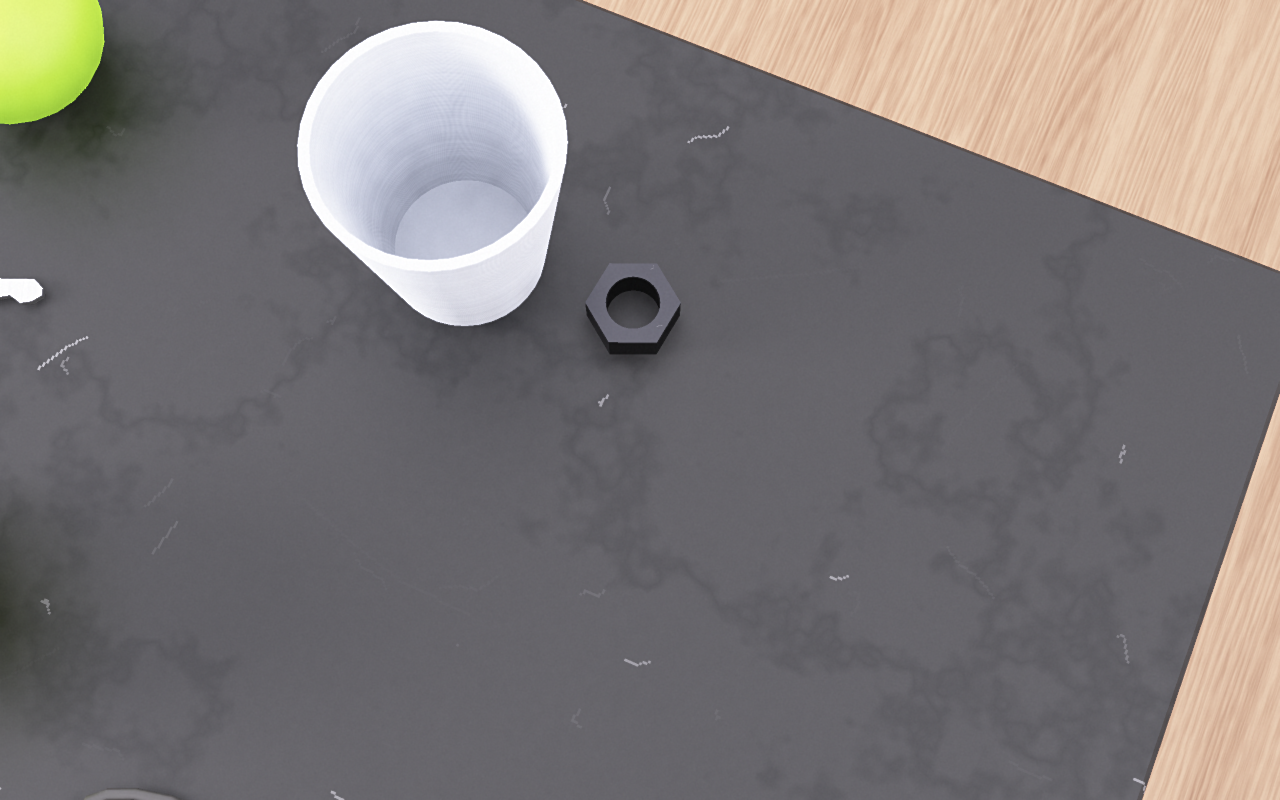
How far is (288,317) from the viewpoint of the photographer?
50.0 cm

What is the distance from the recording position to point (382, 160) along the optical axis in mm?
475

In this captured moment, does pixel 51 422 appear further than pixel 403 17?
No

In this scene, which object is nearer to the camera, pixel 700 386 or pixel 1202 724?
pixel 700 386

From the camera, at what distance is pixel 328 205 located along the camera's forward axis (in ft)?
1.401

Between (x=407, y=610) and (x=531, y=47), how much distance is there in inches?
7.48

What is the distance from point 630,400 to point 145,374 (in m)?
0.153

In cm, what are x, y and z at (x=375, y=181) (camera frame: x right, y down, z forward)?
(-8.0, -6.6, 47.7)

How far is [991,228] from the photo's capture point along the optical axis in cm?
50.7

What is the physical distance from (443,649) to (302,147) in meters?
0.155

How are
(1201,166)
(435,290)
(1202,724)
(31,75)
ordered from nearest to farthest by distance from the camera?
(435,290) < (31,75) < (1202,724) < (1201,166)

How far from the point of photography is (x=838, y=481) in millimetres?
487

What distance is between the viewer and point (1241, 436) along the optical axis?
49.0 centimetres

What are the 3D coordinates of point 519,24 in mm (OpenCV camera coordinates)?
(-40, -125, 526)

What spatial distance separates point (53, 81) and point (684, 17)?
92.7 cm

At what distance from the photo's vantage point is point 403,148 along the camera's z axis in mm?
479

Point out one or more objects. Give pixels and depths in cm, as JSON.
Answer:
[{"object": "nut", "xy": [633, 281], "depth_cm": 49.4}]

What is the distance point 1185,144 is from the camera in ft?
4.347
